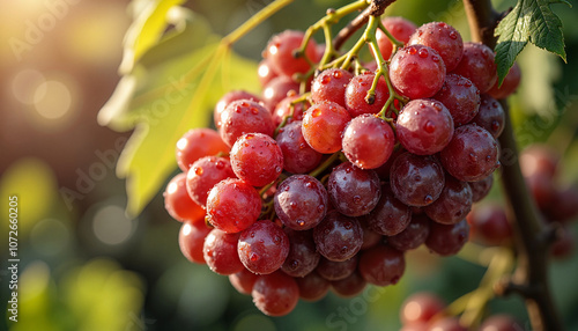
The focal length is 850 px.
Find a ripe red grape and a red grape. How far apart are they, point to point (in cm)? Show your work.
Ripe red grape: pixel (471, 153), depth ≈ 28.4 cm
Red grape: pixel (424, 126), depth ≈ 27.7 cm
Offset across the image ≈ 1.9 cm
Depth offset = 28.4 - 27.7 = 0.7 cm
Straight-line distance = √(offset across the image² + depth offset²) = √(1.9² + 0.7²) = 2.0 cm
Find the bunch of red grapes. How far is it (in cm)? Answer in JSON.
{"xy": [341, 167], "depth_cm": 29.6}
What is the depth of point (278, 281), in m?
0.318
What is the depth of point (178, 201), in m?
0.323
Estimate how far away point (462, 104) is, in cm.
29.0
